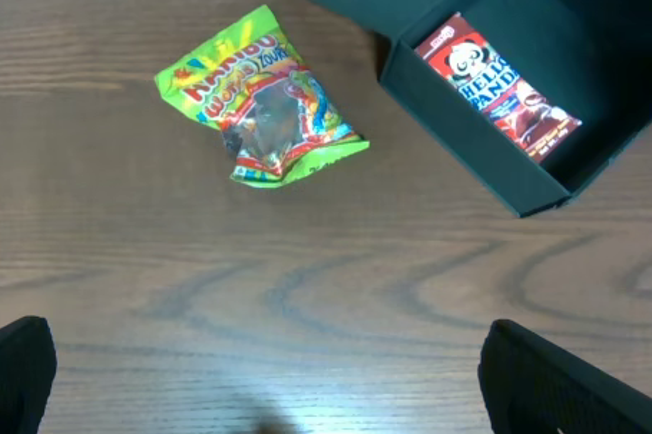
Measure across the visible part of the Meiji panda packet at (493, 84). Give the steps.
Actual size ≈ 13.7 cm
Edges: (436, 33), (559, 143)
Size in the image = √((559 - 436)² + (143 - 33)²) = 165 px
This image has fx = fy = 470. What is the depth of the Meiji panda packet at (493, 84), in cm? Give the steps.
Depth = focal length × actual size / size in the image = 470 × 13.7 / 165 = 39.0 cm
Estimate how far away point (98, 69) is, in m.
0.48
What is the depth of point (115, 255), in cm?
43.1
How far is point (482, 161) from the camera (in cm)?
40.5
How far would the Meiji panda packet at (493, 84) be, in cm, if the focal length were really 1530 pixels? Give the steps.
Depth = focal length × actual size / size in the image = 1530 × 13.7 / 165 = 127.0 cm
